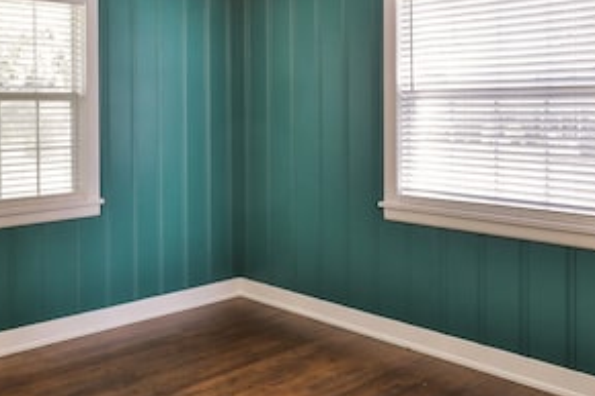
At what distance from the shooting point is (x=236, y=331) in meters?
4.45

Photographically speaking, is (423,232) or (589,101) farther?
(423,232)

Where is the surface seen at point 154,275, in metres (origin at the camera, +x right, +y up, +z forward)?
(-0.99, -0.53, 4.66)

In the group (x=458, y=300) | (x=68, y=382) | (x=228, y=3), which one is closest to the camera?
(x=68, y=382)

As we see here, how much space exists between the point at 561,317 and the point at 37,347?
283cm

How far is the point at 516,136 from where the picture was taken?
3.80m

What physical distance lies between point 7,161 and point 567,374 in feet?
10.3

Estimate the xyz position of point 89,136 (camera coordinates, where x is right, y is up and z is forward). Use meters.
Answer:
(-1.31, 0.38, 4.07)

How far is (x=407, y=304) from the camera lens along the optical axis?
4378 millimetres

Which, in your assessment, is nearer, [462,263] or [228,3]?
[462,263]

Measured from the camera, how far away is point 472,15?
3.86 metres

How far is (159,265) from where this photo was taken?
4.69 meters

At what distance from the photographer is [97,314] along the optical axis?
4302 mm

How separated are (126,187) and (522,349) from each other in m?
2.45

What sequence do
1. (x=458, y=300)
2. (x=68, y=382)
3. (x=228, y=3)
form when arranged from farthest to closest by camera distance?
(x=228, y=3) > (x=458, y=300) > (x=68, y=382)

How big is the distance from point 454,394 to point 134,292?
6.67ft

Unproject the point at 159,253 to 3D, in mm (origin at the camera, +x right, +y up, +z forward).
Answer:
(-971, -383, 4679)

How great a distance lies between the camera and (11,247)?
3782 millimetres

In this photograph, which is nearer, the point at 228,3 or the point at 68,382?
the point at 68,382

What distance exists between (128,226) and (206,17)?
5.33 feet

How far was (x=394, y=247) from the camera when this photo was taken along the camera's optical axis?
4386 millimetres

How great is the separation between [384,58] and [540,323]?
165 centimetres

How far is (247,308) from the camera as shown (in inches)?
194
